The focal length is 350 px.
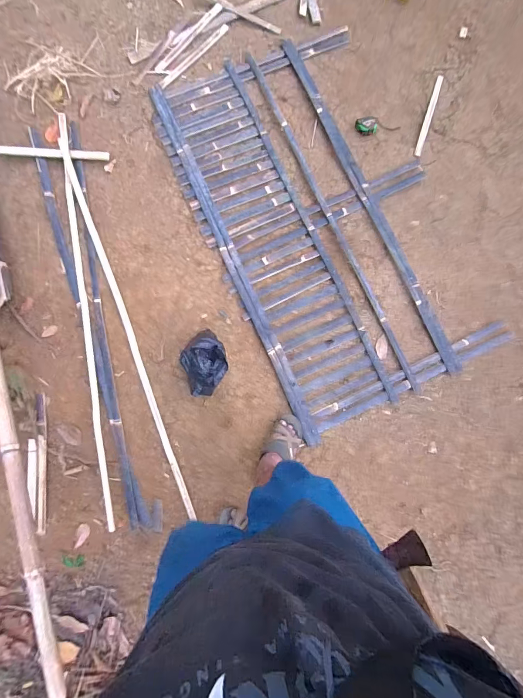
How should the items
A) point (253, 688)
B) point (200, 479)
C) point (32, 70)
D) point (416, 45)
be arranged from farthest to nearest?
point (416, 45), point (32, 70), point (200, 479), point (253, 688)

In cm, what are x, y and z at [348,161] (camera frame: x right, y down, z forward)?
(35.0, -75.1, 139.1)

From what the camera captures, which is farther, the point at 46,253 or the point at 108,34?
the point at 108,34

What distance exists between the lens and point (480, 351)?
127.9cm

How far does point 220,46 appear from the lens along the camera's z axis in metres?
1.417

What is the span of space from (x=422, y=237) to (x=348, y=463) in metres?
0.921

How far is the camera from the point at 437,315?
130.8cm

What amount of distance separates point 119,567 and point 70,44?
1982mm

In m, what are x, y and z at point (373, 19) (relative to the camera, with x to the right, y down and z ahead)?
(0.482, -1.413, 1.491)

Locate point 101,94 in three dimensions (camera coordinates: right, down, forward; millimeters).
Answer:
(-630, -998, 1363)

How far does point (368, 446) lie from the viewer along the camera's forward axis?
1.248 meters

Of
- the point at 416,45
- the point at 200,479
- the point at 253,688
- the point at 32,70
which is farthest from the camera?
the point at 416,45

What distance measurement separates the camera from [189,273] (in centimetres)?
130.9

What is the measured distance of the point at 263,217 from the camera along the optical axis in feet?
4.390

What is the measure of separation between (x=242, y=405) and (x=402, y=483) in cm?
62.4

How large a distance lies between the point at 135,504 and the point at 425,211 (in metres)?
1.549

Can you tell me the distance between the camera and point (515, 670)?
43.24 inches

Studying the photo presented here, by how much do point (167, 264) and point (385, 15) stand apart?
1.448m

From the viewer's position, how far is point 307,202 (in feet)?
4.408

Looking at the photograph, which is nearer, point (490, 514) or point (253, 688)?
point (253, 688)

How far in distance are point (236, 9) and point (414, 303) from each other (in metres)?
1.425

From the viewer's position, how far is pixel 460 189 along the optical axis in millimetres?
1418

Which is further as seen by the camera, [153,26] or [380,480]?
[153,26]
